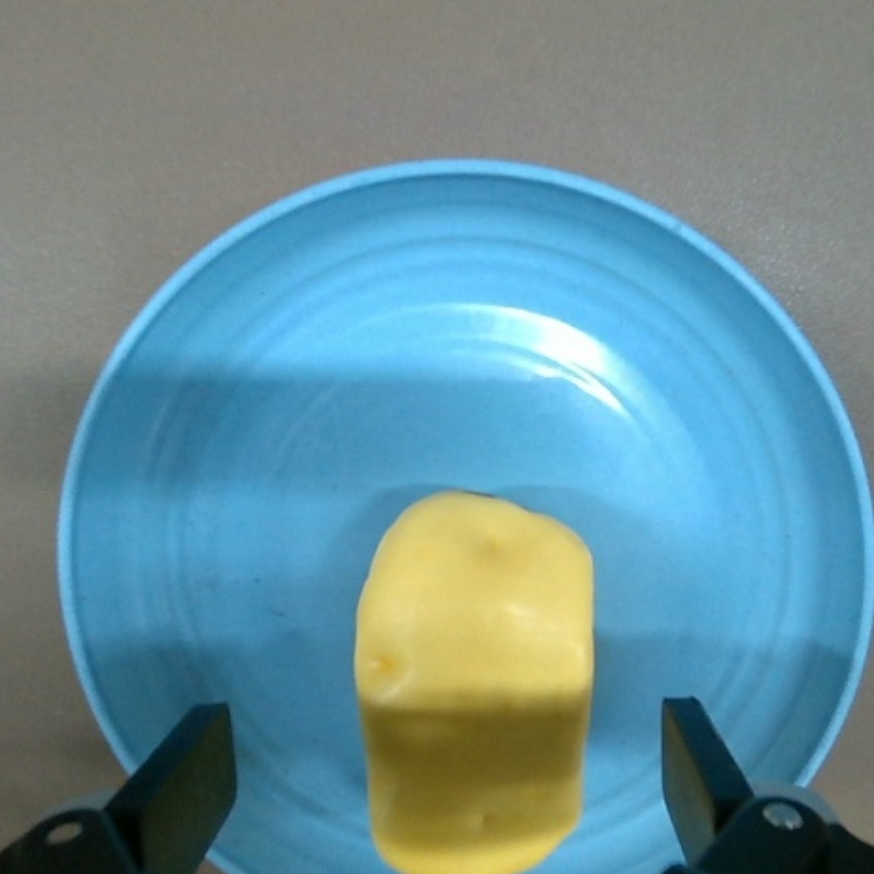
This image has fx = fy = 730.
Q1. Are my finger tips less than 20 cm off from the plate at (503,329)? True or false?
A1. True

